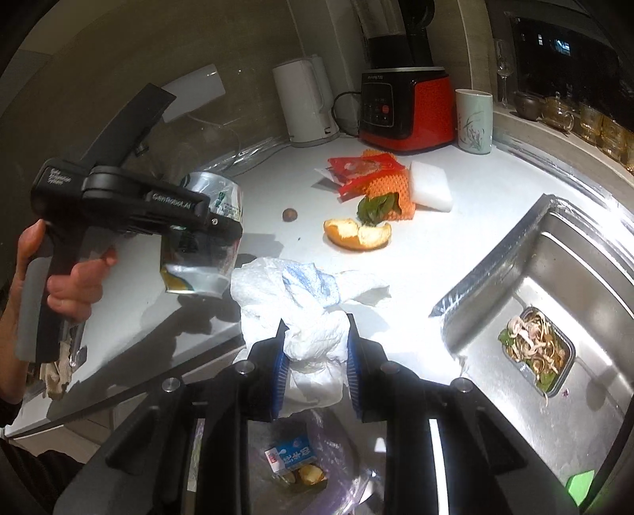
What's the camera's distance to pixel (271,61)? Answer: 54.9 cm
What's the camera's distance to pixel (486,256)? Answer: 23.6 cm
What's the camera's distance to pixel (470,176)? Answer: 35.8 cm
